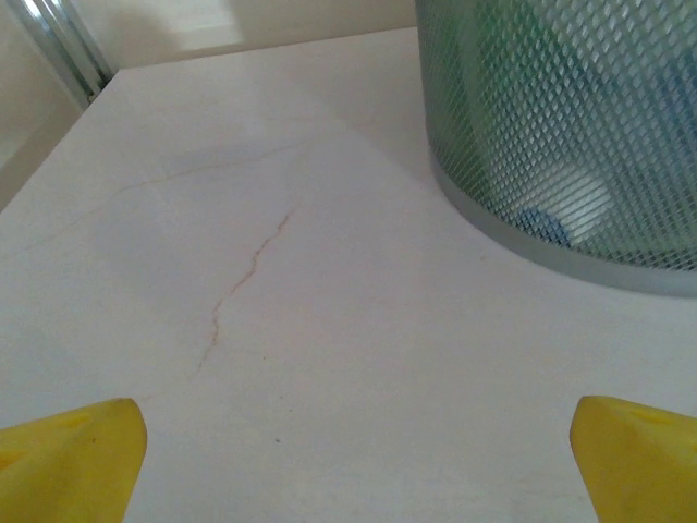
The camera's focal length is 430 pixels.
<question>How far off is the blue cap located at (541, 226) from whoever took this picture?
A. 11.1cm
B. 17.3cm
C. 26.9cm
D. 7.1cm</question>
<answer>B. 17.3cm</answer>
<question>How far off is pixel (326, 36) from whoever took this picture?
A. 14.3cm
B. 24.2cm
C. 40.9cm
D. 69.1cm</question>
<answer>C. 40.9cm</answer>
<question>How far off is pixel (571, 94) from whoever took this picture?
A. 37.9cm
B. 22.0cm
C. 12.7cm
D. 7.4cm</question>
<answer>C. 12.7cm</answer>
<question>How far off is pixel (403, 302) from whoever took this picture?
A. 18.9cm
B. 11.5cm</question>
<answer>A. 18.9cm</answer>
